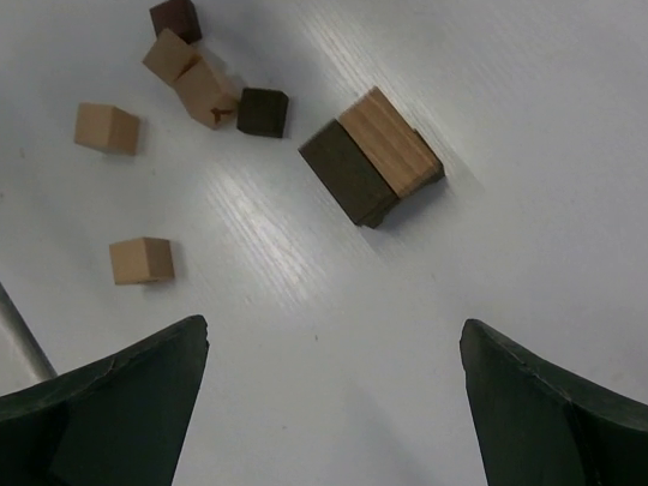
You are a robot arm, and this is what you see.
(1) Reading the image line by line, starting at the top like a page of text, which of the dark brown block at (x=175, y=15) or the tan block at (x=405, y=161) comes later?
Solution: the tan block
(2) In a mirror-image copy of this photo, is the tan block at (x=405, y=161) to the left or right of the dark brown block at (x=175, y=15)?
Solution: left
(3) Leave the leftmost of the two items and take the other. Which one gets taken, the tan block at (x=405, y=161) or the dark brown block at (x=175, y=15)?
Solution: the tan block
